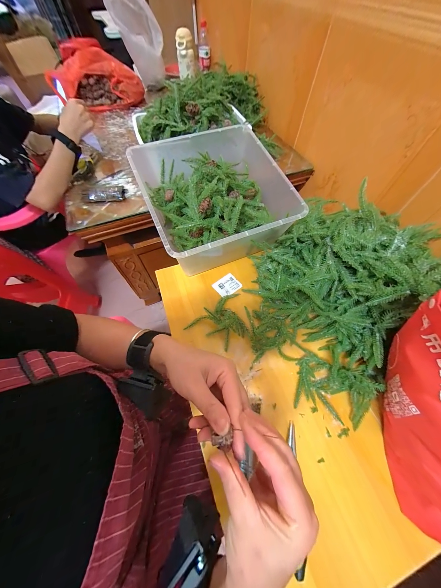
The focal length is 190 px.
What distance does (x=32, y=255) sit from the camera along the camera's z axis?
0.762 meters

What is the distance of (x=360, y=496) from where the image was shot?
0.946 feet

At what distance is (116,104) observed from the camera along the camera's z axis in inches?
35.84

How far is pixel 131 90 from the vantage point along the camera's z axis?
97.5cm

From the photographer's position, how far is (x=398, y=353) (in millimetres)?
280

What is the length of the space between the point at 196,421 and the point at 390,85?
2.559ft

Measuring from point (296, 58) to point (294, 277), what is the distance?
1.349 metres

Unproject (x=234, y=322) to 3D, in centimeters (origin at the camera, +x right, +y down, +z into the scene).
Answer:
(2.8, 5.5, 37.7)

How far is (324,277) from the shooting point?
35.4 centimetres

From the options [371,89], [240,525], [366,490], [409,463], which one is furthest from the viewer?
[371,89]

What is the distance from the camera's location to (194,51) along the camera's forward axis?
1005 millimetres

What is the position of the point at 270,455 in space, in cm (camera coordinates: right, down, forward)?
(3.9, 12.5, 14.9)

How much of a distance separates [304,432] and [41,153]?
1815 millimetres

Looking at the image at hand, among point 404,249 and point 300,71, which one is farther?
point 300,71

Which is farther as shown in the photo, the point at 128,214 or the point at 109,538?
the point at 128,214

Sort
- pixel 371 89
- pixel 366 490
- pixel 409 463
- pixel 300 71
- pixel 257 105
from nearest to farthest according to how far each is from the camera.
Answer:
pixel 409 463
pixel 366 490
pixel 371 89
pixel 257 105
pixel 300 71

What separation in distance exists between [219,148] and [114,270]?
916 mm

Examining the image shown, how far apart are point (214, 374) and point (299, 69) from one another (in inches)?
63.93

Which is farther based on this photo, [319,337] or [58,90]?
[58,90]

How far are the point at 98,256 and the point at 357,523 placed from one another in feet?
4.375

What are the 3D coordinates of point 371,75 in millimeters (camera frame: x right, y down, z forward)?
(367, -533, 469)

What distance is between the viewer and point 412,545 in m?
0.266

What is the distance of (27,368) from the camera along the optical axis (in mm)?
178
